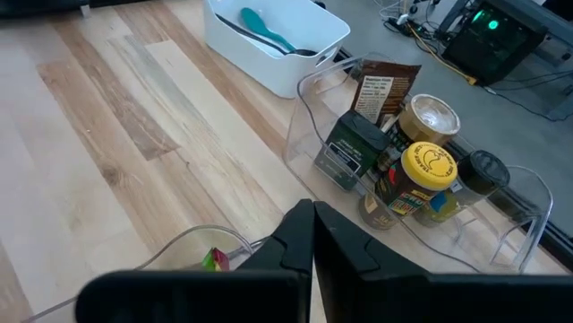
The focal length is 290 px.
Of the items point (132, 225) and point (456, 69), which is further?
point (456, 69)

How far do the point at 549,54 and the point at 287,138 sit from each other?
3426mm

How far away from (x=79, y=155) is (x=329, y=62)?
0.340 meters

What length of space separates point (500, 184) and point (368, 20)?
2642mm

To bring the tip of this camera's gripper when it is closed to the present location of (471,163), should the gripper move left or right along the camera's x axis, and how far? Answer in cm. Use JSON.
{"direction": "right", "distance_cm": 17.5}

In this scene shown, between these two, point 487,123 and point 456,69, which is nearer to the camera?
point 487,123

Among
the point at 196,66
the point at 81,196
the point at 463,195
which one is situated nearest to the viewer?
the point at 81,196

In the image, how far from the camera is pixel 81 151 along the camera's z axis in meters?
0.306

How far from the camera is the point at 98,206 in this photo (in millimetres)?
279

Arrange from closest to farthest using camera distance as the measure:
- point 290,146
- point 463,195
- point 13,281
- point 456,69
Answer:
point 13,281
point 463,195
point 290,146
point 456,69

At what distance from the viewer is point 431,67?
233.4 centimetres

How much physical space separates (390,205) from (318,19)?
0.312 metres

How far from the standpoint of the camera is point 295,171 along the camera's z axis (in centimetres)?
36.3

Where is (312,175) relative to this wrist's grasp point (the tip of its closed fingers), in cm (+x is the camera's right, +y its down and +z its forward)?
(2.2, -0.4, 25.8)

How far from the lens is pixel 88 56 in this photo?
0.384 m

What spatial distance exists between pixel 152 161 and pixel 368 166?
23.7cm

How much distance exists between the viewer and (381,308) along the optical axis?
0.048 m

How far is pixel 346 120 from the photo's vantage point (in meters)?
0.311

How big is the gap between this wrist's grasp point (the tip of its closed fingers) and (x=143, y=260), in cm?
21.8

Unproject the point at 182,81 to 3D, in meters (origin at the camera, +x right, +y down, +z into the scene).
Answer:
(-0.145, -0.115, 0.403)

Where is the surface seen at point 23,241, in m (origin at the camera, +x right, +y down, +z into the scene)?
(-0.225, 0.066, 0.246)

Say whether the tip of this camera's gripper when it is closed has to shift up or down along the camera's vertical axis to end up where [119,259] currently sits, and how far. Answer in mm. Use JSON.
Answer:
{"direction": "down", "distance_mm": 66}

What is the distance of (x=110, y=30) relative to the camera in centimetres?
42.5

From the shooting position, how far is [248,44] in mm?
398

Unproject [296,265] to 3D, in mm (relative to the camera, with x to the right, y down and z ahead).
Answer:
(2, 21, 60)

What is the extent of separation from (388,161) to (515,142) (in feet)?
7.485

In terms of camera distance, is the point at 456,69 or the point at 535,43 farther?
the point at 456,69
